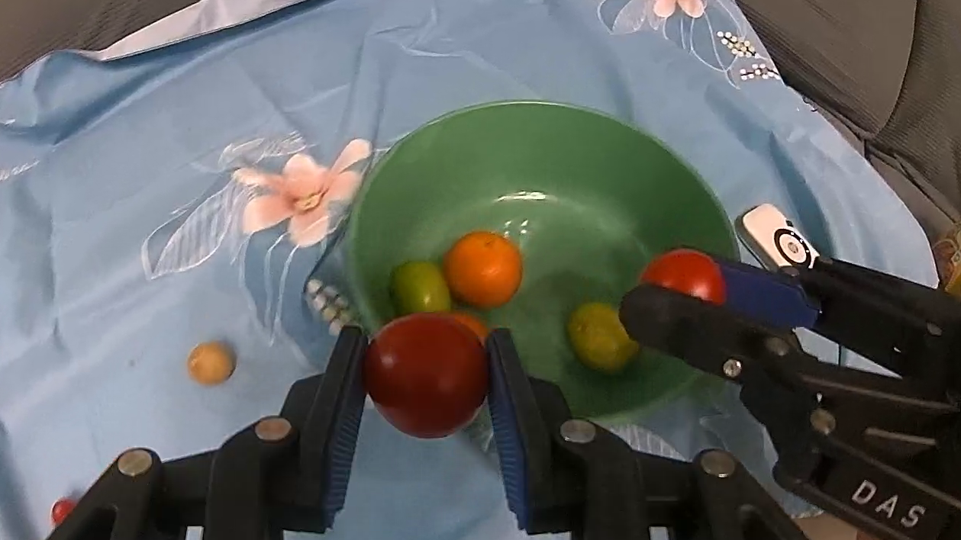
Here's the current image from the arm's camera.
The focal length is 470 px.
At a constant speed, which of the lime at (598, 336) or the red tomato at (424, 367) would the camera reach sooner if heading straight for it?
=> The red tomato.
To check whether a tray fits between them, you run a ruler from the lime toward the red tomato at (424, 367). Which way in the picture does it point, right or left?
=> Left.
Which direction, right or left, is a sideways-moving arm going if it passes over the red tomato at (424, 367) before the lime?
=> Right.
